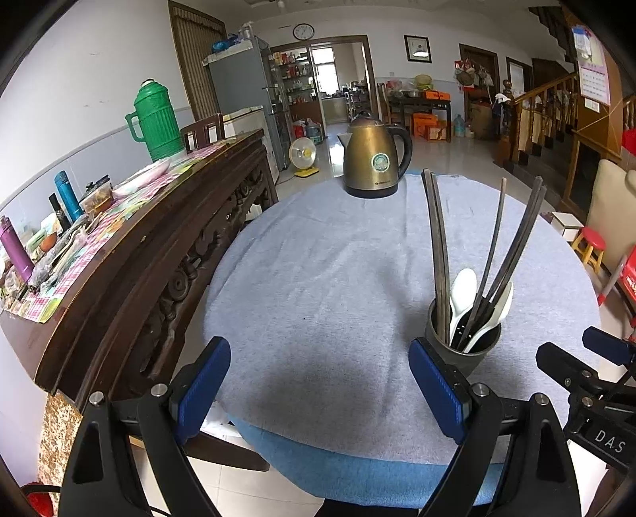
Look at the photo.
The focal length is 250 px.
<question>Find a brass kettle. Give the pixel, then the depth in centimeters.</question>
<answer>(374, 159), 54.3 cm</answer>
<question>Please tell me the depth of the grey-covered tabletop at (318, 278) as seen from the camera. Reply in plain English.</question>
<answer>39.4 cm.</answer>
